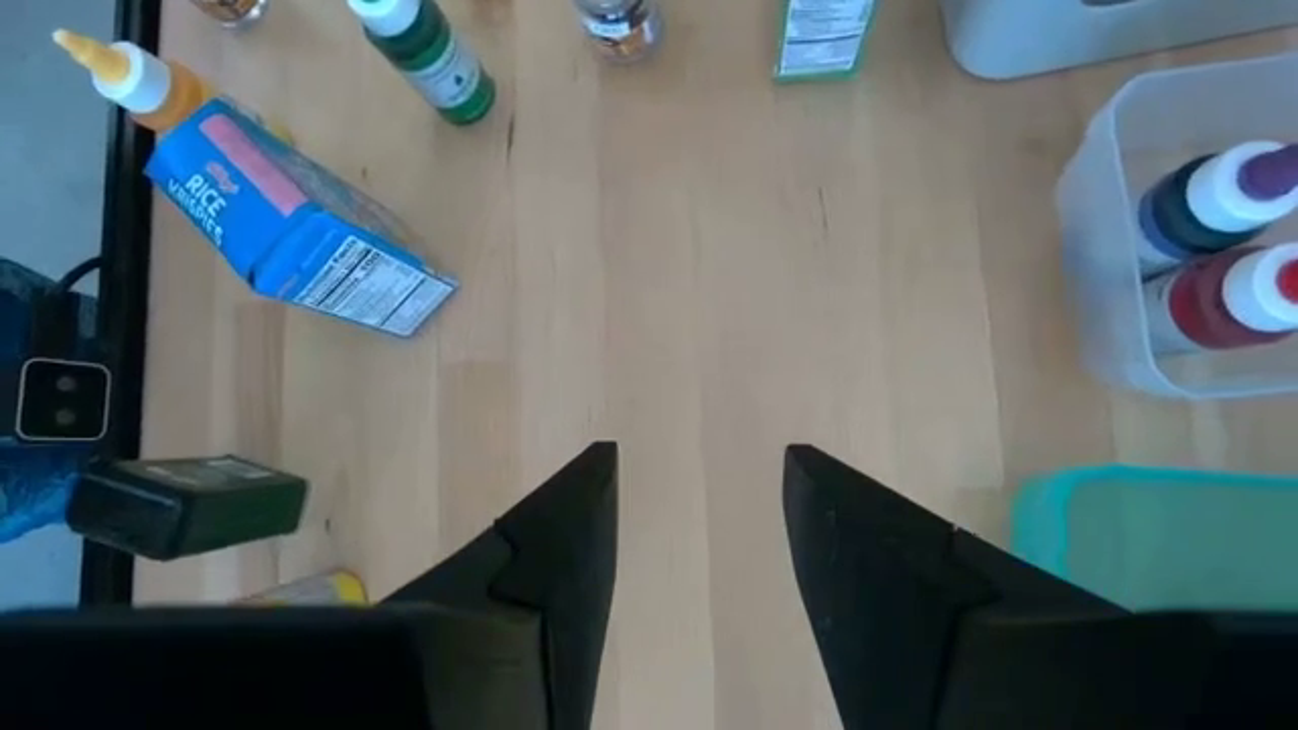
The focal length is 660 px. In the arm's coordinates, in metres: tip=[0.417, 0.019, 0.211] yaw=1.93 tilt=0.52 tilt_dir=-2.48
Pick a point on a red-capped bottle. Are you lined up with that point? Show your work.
Red-capped bottle: at (1219, 303)
Spot straight below the gripper: (745, 458)
Offset right in the picture ≈ 0.166 m
Offset up in the picture ≈ 0.054 m
Picture right, in the arm's axes = (cos(yaw), sin(yaw)) = (cos(1.93), sin(1.93)) = (-0.352, 0.936)
Picture up, in the arm's axes = (-sin(yaw), cos(yaw)) = (-0.936, -0.352)
Move = offset right × picture right + offset up × picture up = 0.166 × (-0.352, 0.936) + 0.054 × (-0.936, -0.352) = (-0.109, 0.136) m
New position = tip + move = (0.417, 0.019) + (-0.109, 0.136) = (0.308, 0.155) m
Distance to move = √((-0.109)² + 0.136²) = 0.174 m
Lined up (within 0.02 m)? 0.174 ≥ 0.02, so no
